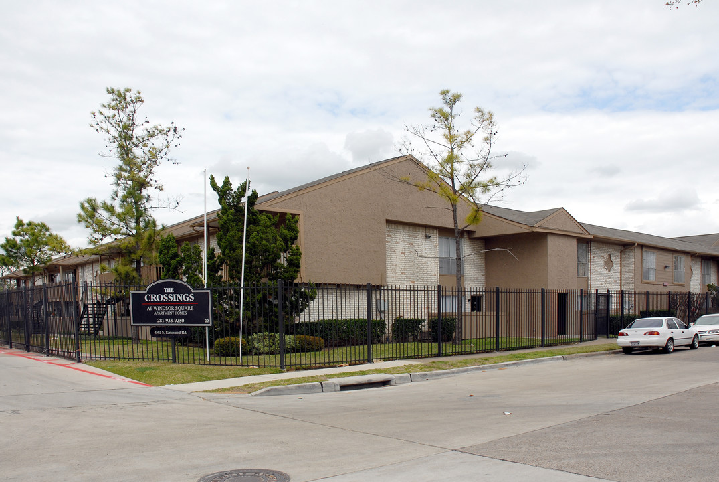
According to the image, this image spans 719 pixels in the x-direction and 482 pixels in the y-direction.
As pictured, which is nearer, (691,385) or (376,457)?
(376,457)

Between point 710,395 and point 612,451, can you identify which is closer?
point 612,451

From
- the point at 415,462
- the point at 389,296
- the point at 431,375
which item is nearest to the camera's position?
the point at 415,462

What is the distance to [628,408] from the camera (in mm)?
9867

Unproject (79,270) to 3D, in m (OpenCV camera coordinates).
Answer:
(-18.19, 1.93, 38.41)

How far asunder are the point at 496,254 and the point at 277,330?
14.5 metres

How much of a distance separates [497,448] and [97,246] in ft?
70.9

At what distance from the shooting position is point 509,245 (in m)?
29.6

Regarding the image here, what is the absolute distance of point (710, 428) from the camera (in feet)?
26.7

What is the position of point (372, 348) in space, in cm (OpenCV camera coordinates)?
(39, 330, 1819)

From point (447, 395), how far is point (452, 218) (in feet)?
56.4

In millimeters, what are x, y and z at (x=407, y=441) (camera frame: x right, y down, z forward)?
(630, 2621, 7742)

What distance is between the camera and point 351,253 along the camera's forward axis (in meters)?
23.5

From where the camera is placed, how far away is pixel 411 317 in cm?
2409

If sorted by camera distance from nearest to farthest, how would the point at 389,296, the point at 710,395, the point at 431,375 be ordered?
the point at 710,395
the point at 431,375
the point at 389,296

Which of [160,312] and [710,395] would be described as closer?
[710,395]

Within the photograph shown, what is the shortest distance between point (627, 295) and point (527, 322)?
10.2 meters

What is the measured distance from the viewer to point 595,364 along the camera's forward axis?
17.5 metres

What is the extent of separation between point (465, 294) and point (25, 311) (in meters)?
17.9

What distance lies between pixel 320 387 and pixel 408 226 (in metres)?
14.7

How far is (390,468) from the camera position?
642cm

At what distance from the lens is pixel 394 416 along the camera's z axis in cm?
966

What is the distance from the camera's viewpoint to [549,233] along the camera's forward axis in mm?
28016
